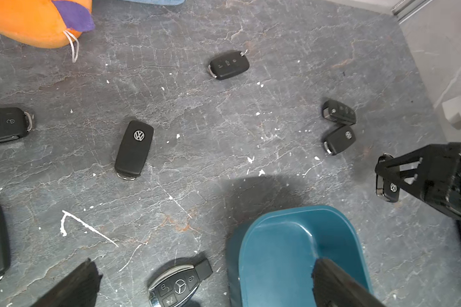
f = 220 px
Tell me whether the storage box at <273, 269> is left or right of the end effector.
right

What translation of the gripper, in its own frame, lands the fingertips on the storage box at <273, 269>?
right 3.5 inches; down 6.9 inches; forward 5.2 inches

